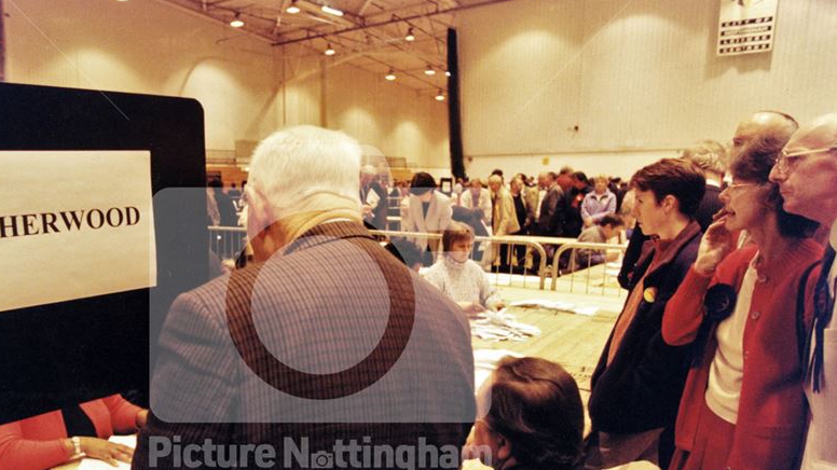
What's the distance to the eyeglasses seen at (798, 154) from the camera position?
It's roughly 1662 mm from the lens.
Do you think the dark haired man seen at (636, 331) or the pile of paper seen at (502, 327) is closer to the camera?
The dark haired man is in front.
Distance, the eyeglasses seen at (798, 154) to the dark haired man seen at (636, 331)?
That's roughly 635 mm.
